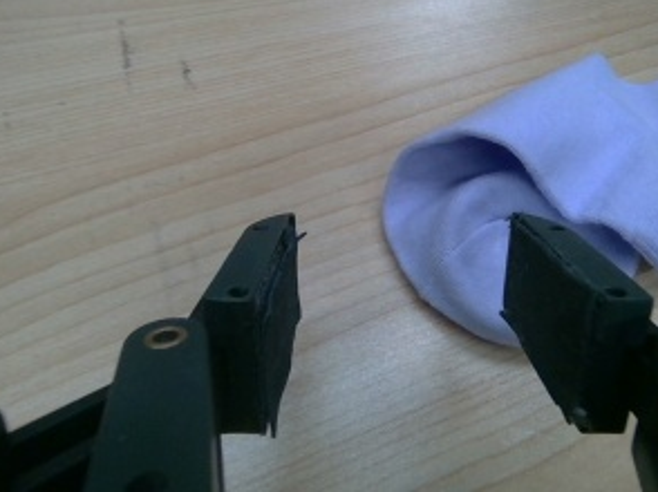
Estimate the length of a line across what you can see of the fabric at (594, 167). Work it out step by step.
True span ≈ 6.9 cm
Endpoints: (559, 73), (633, 272)
Apparent span = √((633 - 559)² + (272 - 73)²) = 212 px
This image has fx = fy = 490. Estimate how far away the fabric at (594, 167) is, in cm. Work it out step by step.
Depth = focal length × true span / apparent span = 490 × 6.9 / 212 = 15.9 cm
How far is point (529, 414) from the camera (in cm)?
12.5
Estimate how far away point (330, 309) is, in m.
0.137
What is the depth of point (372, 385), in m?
0.127
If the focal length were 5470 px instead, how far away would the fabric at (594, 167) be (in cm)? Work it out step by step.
Depth = focal length × true span / apparent span = 5470 × 6.9 / 212 = 178.0 cm
